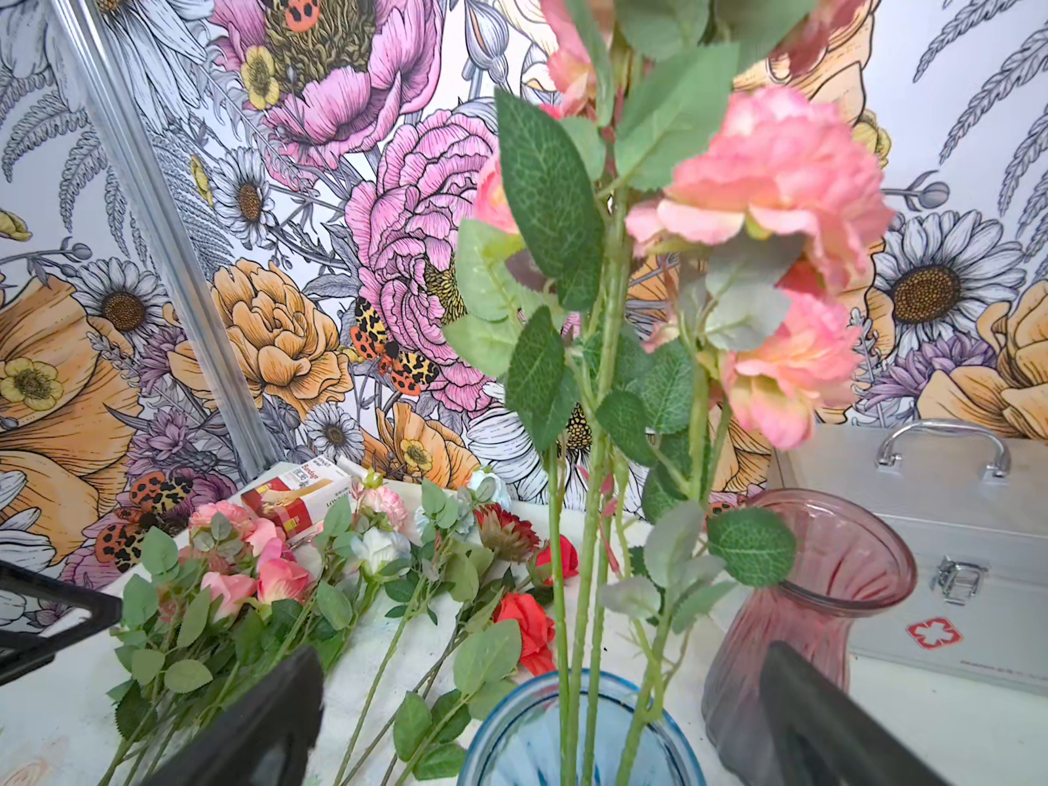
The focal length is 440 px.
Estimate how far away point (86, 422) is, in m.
0.605
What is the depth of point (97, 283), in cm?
61.1
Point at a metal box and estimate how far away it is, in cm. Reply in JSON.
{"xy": [1045, 577], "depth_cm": 35.0}
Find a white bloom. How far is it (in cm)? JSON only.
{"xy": [950, 268], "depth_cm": 41.4}
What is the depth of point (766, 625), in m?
0.296
